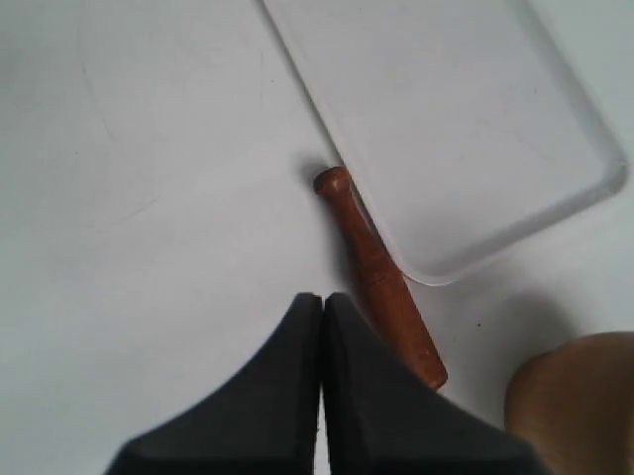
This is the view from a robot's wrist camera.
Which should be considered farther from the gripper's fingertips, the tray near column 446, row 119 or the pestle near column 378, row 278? The tray
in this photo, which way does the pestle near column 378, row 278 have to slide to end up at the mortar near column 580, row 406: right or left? Right
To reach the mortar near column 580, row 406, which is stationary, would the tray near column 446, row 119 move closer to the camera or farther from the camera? Closer
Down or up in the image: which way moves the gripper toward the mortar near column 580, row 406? Down
